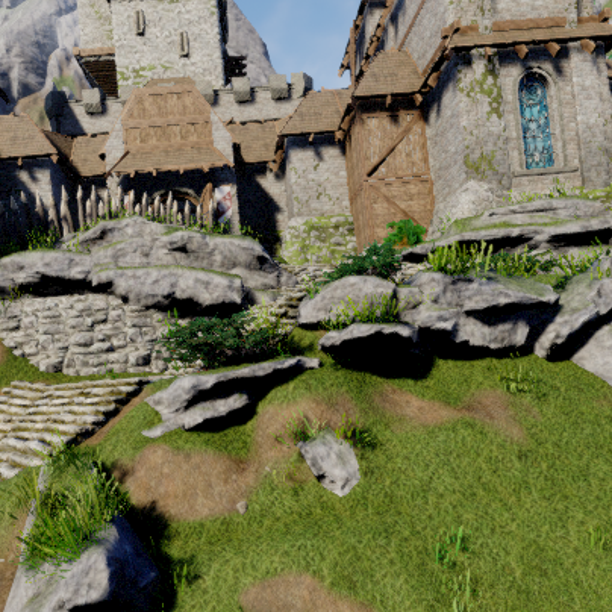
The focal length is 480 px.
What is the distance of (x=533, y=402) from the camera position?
10.1 metres

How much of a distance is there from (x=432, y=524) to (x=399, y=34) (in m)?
25.3

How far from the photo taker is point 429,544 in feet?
24.1

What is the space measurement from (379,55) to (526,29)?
21.4 ft

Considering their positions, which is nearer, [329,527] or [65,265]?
[329,527]

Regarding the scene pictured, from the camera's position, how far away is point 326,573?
6787mm

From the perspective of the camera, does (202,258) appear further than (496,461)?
Yes

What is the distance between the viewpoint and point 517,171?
20.1m

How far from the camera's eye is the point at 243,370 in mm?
9224

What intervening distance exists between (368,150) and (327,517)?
18.4 metres

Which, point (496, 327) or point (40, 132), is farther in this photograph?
point (40, 132)

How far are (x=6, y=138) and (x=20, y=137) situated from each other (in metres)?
0.68

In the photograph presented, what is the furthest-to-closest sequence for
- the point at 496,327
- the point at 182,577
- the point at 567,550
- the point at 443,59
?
the point at 443,59 → the point at 496,327 → the point at 567,550 → the point at 182,577

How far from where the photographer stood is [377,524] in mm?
7563

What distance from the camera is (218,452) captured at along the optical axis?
872 centimetres

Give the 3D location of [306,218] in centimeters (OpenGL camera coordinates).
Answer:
(-10, 424, -2489)

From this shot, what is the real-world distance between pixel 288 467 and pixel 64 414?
18.9 feet

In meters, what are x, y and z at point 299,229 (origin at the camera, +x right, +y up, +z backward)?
(-0.47, 3.67, -24.50)

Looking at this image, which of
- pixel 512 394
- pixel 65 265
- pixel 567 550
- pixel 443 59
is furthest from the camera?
pixel 443 59

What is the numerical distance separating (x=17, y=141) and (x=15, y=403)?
56.8ft

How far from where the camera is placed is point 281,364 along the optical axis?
31.4ft

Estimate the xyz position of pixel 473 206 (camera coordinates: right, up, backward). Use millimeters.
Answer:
(6132, 3596, -19362)

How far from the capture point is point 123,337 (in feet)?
49.7
